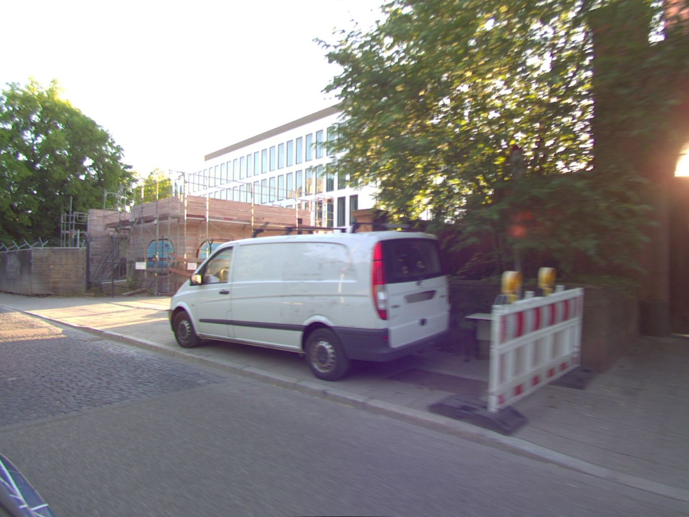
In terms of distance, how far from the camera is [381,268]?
490 cm

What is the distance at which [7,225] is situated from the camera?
119ft

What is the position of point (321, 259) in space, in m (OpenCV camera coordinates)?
(-0.28, 0.01, 5.45)

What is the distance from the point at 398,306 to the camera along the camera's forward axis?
16.4 feet

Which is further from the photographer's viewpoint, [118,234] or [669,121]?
[118,234]

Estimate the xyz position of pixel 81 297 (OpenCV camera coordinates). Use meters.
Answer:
(-11.70, 1.69, 19.11)

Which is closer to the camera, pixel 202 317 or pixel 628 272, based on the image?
pixel 202 317

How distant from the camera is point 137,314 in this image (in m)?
13.1

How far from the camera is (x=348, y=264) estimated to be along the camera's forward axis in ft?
17.0

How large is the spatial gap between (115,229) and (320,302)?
2437 cm

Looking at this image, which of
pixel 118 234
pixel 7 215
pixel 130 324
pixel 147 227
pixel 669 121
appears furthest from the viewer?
pixel 7 215

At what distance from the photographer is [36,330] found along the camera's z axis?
1064 cm

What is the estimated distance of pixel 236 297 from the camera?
650 centimetres

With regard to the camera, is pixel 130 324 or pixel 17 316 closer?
pixel 130 324

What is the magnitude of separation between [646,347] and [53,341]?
11.3 meters

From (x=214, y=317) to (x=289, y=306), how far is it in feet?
5.80

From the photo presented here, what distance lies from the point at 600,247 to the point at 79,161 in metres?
43.4

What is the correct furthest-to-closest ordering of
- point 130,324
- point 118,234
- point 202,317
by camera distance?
point 118,234 → point 130,324 → point 202,317

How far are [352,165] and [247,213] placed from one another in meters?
16.4

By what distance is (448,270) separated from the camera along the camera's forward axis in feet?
19.9

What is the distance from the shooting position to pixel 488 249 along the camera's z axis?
9858 mm

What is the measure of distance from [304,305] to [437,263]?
1.99m

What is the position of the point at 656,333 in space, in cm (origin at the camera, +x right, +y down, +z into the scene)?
(553, 129, 762)
